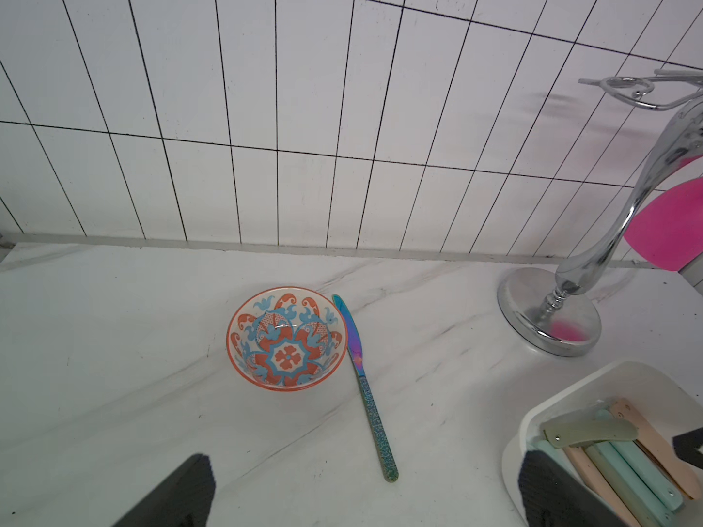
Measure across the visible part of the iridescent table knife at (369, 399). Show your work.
Real size ~ 21.2 cm
Edge pixels: (340, 297), (393, 481)
Apparent size = sqrt((393 - 340)**2 + (481 - 297)**2) = 191 px
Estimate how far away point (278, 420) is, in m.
0.330
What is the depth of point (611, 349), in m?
0.467
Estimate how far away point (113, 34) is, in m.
0.323
